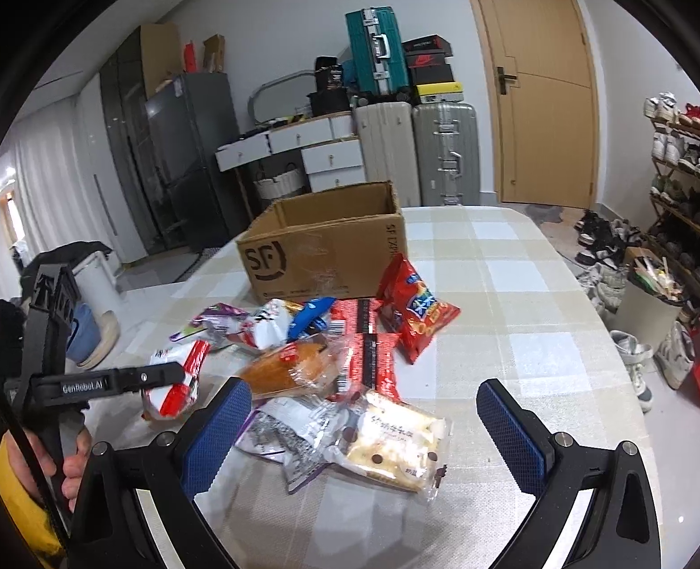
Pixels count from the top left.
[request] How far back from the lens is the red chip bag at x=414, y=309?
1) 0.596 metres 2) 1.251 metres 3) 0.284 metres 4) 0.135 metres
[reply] 3) 0.284 metres
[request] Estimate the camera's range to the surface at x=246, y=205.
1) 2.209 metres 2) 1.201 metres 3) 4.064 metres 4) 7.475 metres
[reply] 1) 2.209 metres
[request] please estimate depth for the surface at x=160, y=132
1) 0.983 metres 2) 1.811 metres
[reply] 2) 1.811 metres
